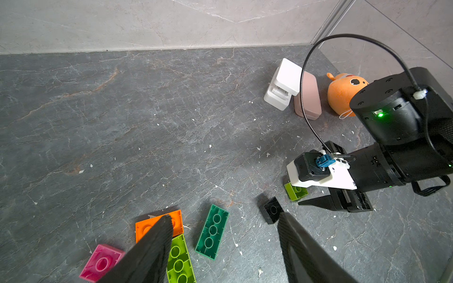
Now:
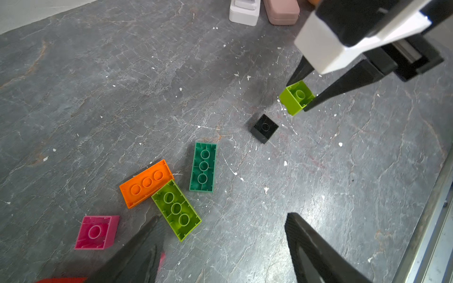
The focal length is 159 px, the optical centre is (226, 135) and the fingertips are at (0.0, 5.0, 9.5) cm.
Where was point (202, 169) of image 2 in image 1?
[210, 232]
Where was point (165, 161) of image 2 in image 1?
[180, 211]
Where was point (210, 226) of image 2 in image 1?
out of view
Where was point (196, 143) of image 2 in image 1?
[211, 203]
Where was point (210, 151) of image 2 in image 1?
[222, 216]
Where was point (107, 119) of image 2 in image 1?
[143, 153]
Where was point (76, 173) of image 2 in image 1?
[101, 195]
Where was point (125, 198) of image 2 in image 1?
[137, 237]
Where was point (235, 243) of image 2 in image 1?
out of view
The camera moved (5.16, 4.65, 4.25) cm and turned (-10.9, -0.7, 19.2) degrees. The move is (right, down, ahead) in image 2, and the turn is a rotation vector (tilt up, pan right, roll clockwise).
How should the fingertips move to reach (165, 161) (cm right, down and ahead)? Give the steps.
Match in image 1: (180, 211)
Lens distortion: small
With the camera's turn undone = (180, 211) rotated by (10.9, 0.7, -19.2) degrees = (206, 186)
Parallax in x = 206 - 165 = 41 px
Pixels from centre = 206 - 226 = -20 px
Depth = (focal length * move right - pixels from centre * move ahead) / parallax = (159 * 5.16 - (-20) * 4.25) / 41 = (820.44 - (-85)) / 41 = 905.44 / 41 = 22.1 cm
Right of the camera: about -8.4 cm
Down from the camera: about 3.4 cm
From the fingertips = (right, down, depth) - fingertips = (-8.4, 3.4, 22.1) - (0.0, 5.0, 9.5) = (-8.4, -1.6, 12.6) cm
Between the fingers? no
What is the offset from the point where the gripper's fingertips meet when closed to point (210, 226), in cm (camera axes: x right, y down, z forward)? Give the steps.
Match in image 1: out of view, so can't triangulate
Depth: about 21.5 cm
Right of the camera: about -2.1 cm
Down from the camera: about 11.5 cm
From the fingertips = (right, down, depth) - fingertips = (-2.1, 11.5, 21.5) - (0.0, 5.0, 9.5) = (-2.1, 6.5, 12.0) cm
Between the fingers? no
